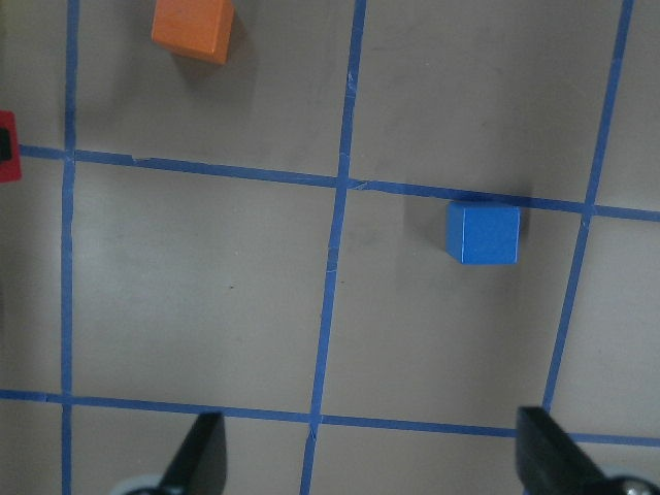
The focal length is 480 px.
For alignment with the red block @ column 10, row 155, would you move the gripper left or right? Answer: Pretty sure it's left.
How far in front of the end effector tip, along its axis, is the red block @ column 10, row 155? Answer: About 0.203 meters.
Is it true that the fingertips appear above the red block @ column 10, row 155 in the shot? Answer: No.
